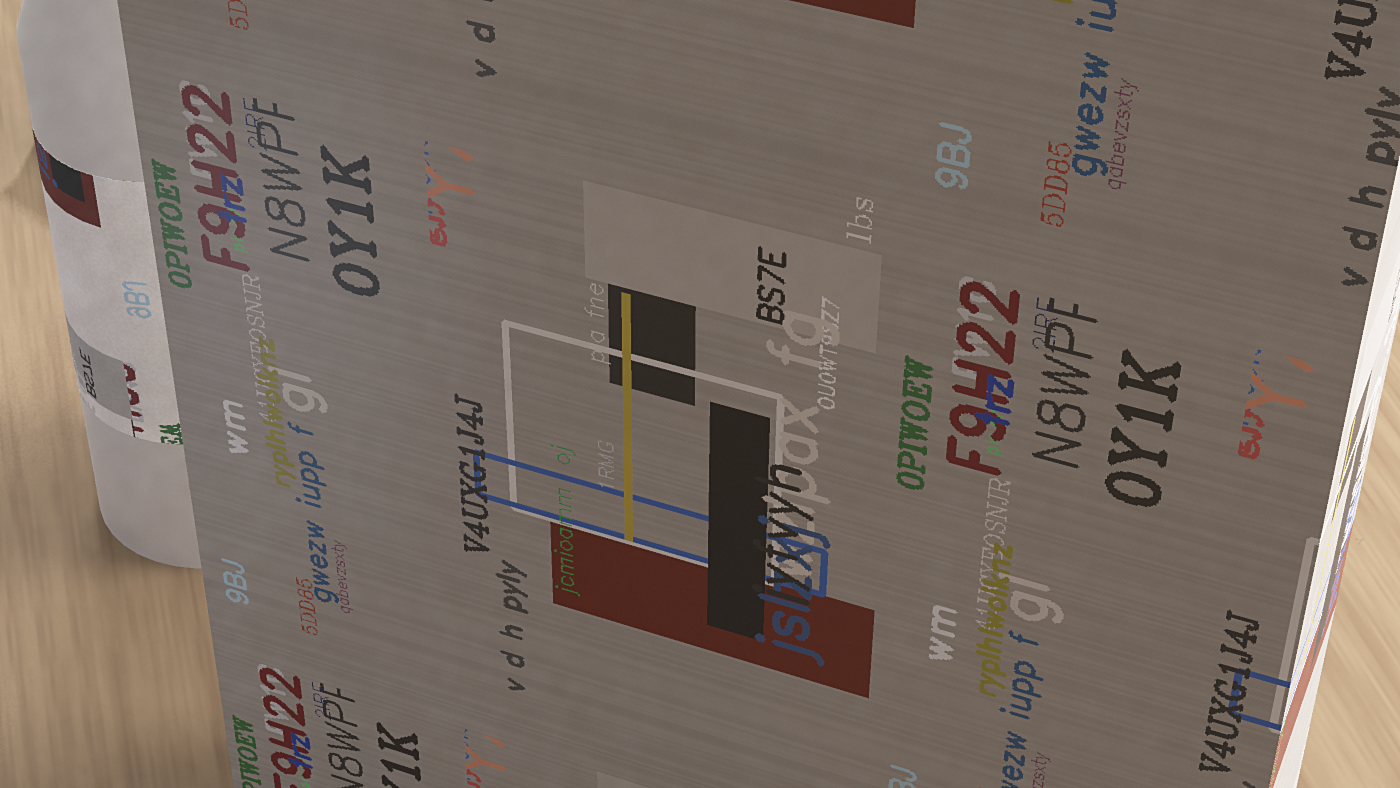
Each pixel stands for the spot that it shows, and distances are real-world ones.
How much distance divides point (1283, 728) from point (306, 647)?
19.0 centimetres

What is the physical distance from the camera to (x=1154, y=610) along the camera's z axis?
0.435 metres

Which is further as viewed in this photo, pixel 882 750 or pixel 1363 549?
pixel 1363 549

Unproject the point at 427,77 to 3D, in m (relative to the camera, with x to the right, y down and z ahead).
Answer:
(-0.043, -0.050, 0.428)

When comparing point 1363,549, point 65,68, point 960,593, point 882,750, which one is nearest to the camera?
point 960,593

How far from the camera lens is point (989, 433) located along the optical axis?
42.6 cm

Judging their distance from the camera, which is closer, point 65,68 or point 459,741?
point 459,741

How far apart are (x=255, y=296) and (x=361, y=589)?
0.217 feet

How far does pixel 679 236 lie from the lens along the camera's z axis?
427mm

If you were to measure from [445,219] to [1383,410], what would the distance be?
13.83 inches

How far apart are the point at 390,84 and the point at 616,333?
0.054 meters

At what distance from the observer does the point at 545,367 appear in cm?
45.6

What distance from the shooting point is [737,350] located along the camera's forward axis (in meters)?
0.437

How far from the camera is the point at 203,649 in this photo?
0.644 m

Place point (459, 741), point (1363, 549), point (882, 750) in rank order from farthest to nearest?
point (1363, 549) > point (459, 741) > point (882, 750)

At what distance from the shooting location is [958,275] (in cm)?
41.0

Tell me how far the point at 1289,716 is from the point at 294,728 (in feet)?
0.663

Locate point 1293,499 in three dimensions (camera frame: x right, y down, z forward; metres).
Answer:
(0.089, 0.016, 0.410)

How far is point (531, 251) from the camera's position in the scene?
0.441 meters

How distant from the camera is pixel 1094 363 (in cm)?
41.0

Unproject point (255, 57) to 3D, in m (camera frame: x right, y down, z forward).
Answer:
(-0.072, -0.054, 0.440)

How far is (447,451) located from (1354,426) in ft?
0.513
